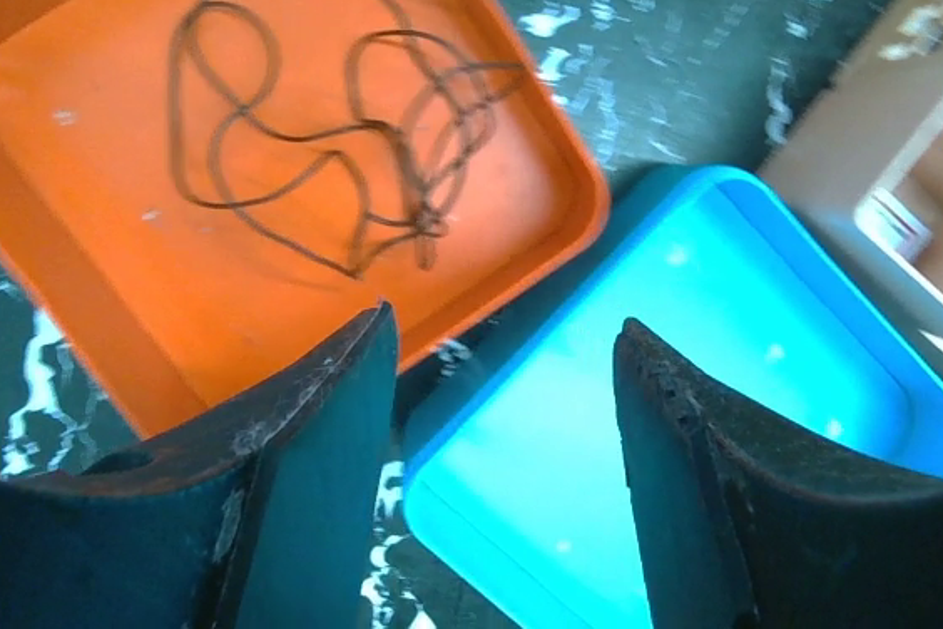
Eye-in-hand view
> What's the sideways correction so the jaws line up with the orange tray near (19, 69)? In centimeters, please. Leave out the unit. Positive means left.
+18.7
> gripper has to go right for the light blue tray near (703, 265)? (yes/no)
Yes
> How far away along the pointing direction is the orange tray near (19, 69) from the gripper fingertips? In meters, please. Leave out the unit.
0.143
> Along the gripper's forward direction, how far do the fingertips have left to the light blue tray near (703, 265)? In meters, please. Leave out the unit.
0.114
